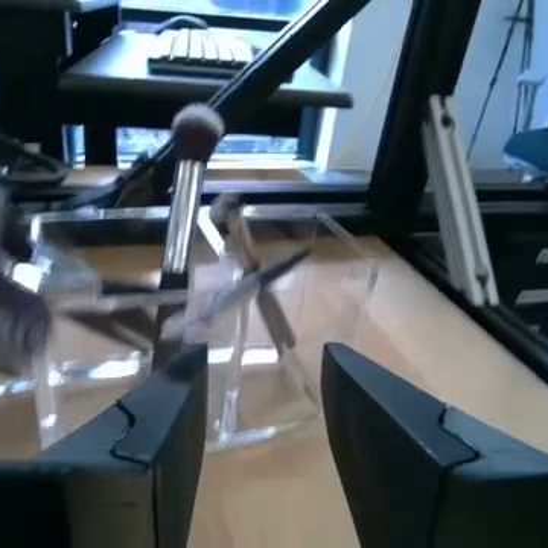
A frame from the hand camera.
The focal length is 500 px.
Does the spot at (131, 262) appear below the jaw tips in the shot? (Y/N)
N.
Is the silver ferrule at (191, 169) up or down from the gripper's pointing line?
Up.
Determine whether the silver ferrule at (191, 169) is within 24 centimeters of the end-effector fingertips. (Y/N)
Y.
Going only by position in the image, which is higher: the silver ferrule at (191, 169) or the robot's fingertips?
The silver ferrule at (191, 169).
